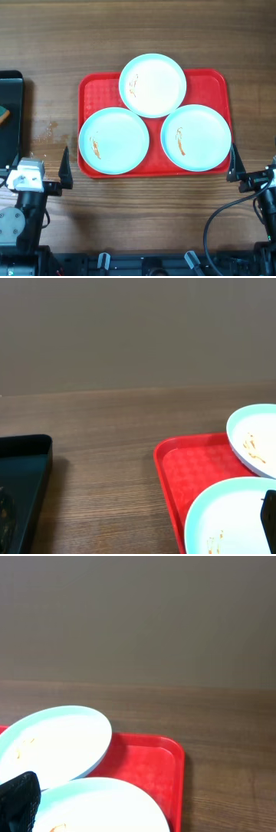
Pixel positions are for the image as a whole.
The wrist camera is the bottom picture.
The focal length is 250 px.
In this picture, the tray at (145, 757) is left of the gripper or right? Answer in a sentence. The lateral correction needed for the tray at (145, 757) is to the left.
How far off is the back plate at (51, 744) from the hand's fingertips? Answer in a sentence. From the fingertips, the distance to the back plate at (51, 744) comes to 0.356 m.
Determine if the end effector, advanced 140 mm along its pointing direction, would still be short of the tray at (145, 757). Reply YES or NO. YES
